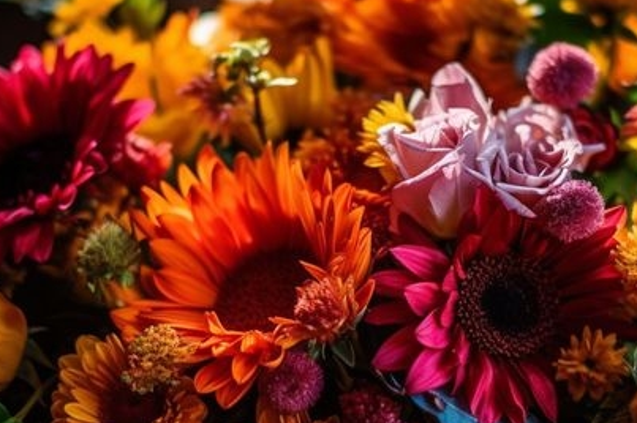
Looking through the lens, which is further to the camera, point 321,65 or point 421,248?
point 321,65

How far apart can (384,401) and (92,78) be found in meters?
0.28

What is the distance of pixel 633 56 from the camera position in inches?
27.3

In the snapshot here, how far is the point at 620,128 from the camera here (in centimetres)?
60

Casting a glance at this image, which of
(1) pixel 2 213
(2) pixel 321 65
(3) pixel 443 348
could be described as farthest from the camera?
(2) pixel 321 65

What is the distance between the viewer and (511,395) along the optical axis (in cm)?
48

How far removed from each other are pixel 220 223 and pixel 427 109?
14 centimetres

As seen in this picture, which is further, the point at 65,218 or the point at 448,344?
the point at 65,218

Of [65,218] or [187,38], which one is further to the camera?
[187,38]

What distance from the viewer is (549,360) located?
0.50 metres

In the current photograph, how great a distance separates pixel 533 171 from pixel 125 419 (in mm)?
248

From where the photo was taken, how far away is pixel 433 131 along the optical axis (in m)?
0.51

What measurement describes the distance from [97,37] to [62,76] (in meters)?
0.10

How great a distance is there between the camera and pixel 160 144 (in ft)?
2.18

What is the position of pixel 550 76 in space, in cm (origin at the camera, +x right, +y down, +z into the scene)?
(14, -8, 57)

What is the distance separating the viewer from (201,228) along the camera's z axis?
548mm

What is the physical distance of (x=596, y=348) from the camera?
18.5 inches

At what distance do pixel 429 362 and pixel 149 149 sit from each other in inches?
9.4

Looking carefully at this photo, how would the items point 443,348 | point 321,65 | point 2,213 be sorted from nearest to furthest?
point 443,348 → point 2,213 → point 321,65

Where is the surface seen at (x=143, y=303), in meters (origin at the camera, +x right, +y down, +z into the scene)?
(-0.09, 0.05, 0.53)

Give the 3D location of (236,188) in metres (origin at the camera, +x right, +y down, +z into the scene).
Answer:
(-0.05, -0.01, 0.55)

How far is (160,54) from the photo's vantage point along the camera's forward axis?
2.36ft

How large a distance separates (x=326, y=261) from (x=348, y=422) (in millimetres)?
84
